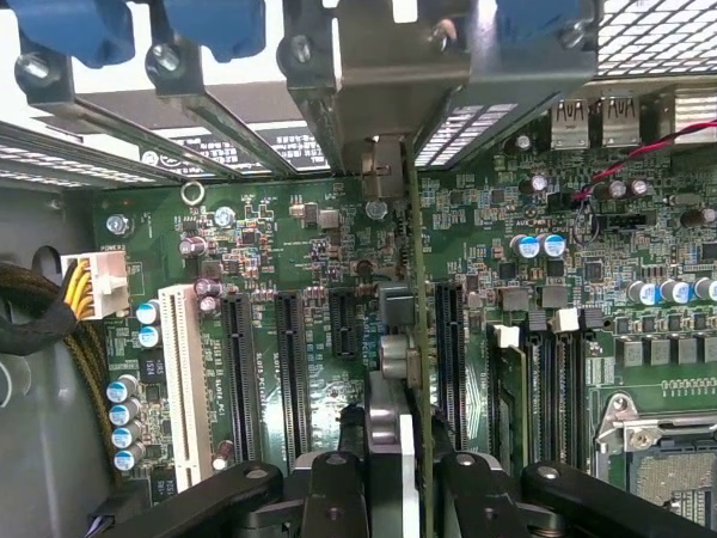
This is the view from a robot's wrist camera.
please estimate depth for the green motherboard at (281, 243)
[metres] Just the number. -> 0.182
Give me the range from the camera to the point at (181, 62). [metres] Just the number. -> 0.071
please estimate depth for the point at (559, 509)
[metres] Just the number. -> 0.090
In this picture, how far from the camera is the point at (394, 96)? [metres] Just the number. -> 0.079
Using depth, how far is the green motherboard at (281, 243) from the point at (384, 151)? [metres] Just the number. -> 0.076
How far would I have to move to get from the point at (394, 96) to the point at (181, 62) in a straight line? [metres] Just the number. -> 0.034
Which is nearer to the camera, would you say: the point at (95, 68) or the point at (711, 195)? -> point at (95, 68)
